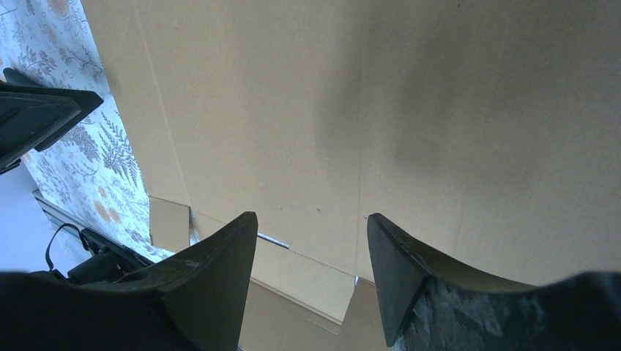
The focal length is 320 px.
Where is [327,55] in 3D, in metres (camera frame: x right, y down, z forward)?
(0.008, -0.066, 0.168)

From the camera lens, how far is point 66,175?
49.1cm

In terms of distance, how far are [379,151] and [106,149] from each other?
0.338 metres

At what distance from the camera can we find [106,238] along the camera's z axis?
0.521 metres

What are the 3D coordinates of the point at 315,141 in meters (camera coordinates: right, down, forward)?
(0.002, -0.024, 0.198)

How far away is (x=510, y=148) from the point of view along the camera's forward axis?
0.142 metres

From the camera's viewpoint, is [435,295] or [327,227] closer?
[435,295]

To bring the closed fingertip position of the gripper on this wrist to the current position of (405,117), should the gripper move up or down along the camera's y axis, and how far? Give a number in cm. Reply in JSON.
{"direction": "up", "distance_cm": 5.0}

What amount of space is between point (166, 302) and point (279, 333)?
0.837ft

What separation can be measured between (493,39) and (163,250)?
41.6cm

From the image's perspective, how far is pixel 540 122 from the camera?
0.132m

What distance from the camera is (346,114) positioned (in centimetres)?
17.8

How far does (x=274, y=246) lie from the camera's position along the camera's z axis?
27.4cm

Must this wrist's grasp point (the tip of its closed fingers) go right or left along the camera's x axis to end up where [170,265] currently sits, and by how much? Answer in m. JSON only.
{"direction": "left", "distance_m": 0.037}

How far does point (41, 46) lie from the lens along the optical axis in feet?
1.112

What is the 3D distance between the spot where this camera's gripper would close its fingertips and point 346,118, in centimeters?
6.4

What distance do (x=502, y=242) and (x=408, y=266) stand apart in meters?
0.106

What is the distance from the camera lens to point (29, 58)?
366 millimetres

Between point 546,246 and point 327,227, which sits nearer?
point 546,246

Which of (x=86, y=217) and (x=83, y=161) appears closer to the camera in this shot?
(x=83, y=161)

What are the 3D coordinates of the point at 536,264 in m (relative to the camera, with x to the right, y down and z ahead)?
(0.114, 0.043, 0.160)

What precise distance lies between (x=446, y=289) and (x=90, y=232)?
0.640 meters

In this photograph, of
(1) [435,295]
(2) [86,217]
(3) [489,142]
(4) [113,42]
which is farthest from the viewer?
(2) [86,217]

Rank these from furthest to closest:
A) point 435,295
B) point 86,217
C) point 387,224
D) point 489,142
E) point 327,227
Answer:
point 86,217 > point 327,227 > point 489,142 > point 387,224 > point 435,295

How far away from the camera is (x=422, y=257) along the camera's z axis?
90 mm

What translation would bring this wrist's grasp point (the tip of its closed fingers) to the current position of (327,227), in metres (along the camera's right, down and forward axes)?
(0.011, 0.016, 0.079)

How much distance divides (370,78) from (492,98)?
57 millimetres
